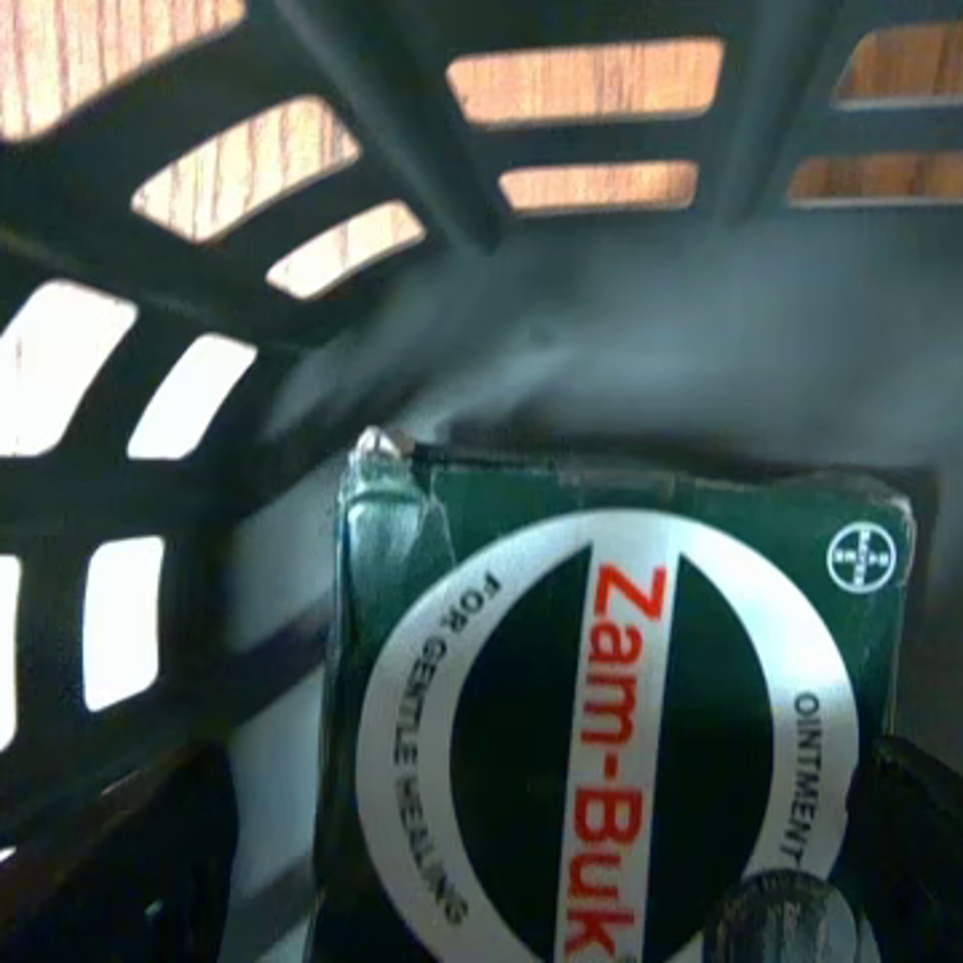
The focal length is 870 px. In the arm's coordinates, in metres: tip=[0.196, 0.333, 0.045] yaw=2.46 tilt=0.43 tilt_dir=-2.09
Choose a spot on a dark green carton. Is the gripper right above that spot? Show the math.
Dark green carton: pixel (616, 654)
Spot straight below the gripper: (529, 790)
Gap right in the image ≈ 0.009 m
Gap up in the image ≈ 0.015 m
Image right, in the arm's axes = (cos(yaw), sin(yaw)) = (cos(2.46), sin(2.46)) = (-0.777, 0.630)
Image up, in the arm's axes = (-sin(yaw), cos(yaw)) = (-0.630, -0.777)
Move = gap right × image right + gap up × image up = 0.009 × (-0.777, 0.630) + 0.015 × (-0.630, -0.777) = (-0.016, -0.006) m
Target = tip + move = (0.196, 0.333) + (-0.016, -0.006) = (0.180, 0.327) m
Distance to move = √((-0.016)² + (-0.006)²) = 0.017 m
Lined up (within 0.02 m)? 0.017 < 0.02, so yes
